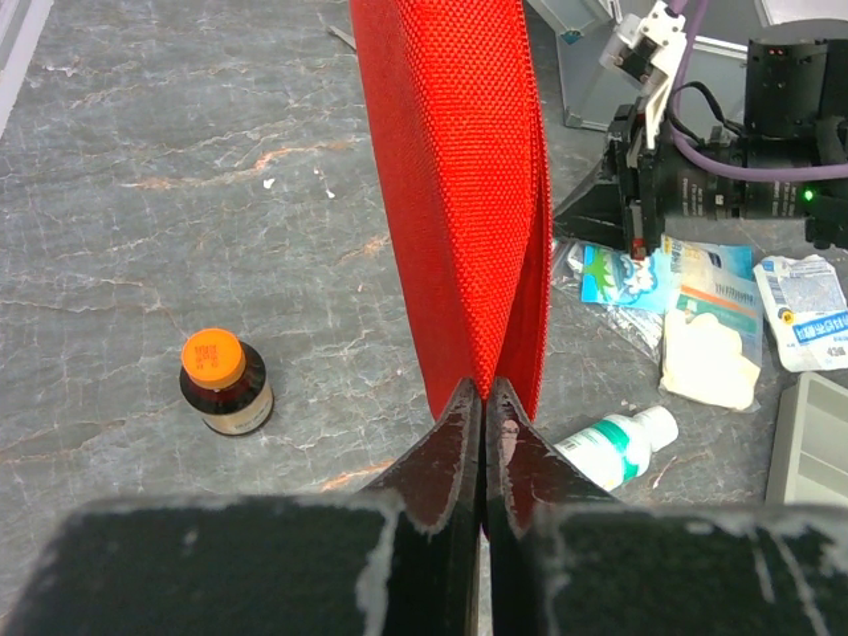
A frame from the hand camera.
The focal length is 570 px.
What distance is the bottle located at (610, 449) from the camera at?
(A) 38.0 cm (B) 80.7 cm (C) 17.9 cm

(A)

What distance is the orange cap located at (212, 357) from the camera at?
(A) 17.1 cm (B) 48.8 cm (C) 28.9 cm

(C)

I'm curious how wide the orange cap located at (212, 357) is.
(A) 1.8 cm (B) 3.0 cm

(B)

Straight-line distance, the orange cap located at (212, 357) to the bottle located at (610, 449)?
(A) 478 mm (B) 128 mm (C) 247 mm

(C)

